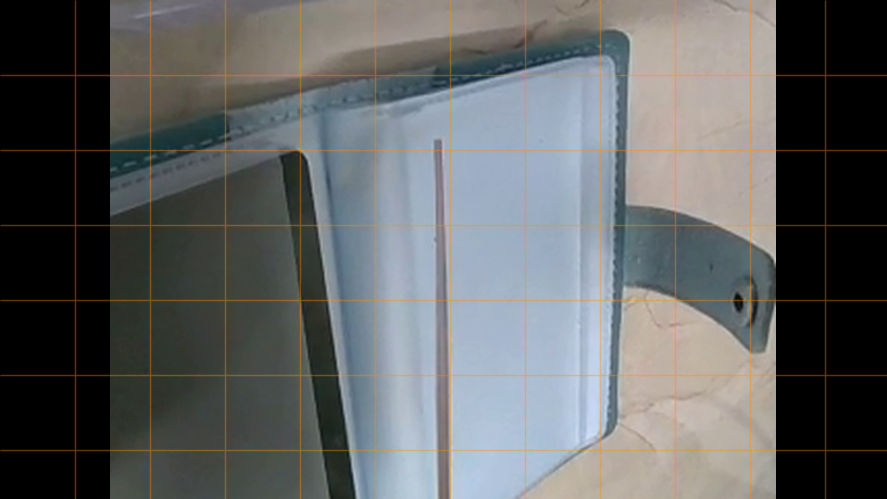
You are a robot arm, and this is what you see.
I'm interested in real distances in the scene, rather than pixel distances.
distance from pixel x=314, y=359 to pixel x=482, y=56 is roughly 7 centimeters
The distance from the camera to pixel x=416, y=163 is 14 centimeters.
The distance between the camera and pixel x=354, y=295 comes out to 14 centimeters.
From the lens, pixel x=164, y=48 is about 11 centimeters away.
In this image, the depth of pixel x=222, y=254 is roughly 12 centimeters.
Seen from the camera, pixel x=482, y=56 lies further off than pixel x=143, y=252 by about 5 centimeters.
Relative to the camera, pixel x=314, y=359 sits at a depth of 13 centimeters.
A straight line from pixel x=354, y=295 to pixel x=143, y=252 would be 4 centimeters long.
